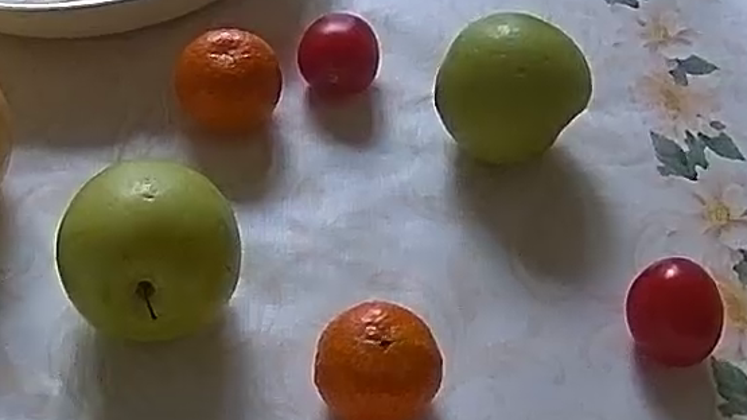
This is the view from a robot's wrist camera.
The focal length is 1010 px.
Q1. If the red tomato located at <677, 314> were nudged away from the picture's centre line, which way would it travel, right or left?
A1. right

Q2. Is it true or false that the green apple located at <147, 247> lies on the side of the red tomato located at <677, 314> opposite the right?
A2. true

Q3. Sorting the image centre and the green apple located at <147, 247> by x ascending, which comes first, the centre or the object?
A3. the object

